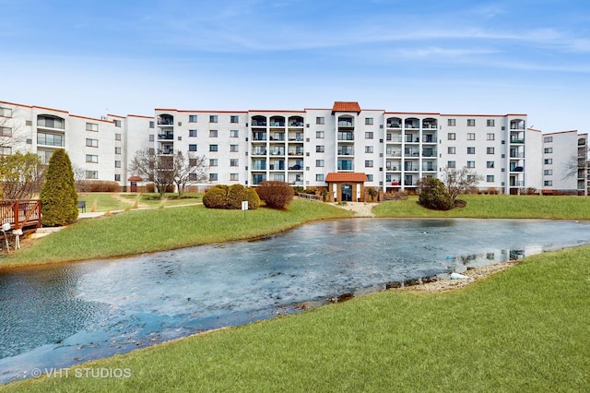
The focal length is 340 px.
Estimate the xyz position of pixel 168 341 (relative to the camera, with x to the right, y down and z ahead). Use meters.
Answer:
(-2.82, 3.24, 7.52)

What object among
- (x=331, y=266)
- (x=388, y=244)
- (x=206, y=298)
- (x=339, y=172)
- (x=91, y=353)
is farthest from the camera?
(x=339, y=172)

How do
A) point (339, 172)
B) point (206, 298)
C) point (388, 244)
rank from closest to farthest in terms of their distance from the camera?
point (206, 298) → point (388, 244) → point (339, 172)

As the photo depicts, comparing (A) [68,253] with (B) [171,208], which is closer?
(A) [68,253]

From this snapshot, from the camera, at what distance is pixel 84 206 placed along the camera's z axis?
2739cm

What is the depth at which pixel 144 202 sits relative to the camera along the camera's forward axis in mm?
38625

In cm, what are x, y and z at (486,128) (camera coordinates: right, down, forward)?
(3521, -1247, 6209)

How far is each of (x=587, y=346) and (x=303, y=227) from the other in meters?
24.6

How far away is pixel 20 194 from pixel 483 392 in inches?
1112

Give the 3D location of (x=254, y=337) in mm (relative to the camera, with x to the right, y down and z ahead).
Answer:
(-806, 2826, 6781)

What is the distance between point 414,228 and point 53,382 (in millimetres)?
27978

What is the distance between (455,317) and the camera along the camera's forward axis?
7312 mm

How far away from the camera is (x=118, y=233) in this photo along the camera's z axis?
20.3 metres

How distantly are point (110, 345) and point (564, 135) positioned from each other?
280 feet

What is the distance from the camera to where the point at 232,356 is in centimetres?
586

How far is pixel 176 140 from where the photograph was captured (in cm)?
5897

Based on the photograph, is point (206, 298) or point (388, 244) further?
point (388, 244)

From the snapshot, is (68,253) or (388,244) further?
(388,244)

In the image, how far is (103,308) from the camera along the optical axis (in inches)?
392

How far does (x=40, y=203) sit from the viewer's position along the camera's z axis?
20.3 meters

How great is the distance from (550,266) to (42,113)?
64.0m

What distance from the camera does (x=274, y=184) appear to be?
36500mm

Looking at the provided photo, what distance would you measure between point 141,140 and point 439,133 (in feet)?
179
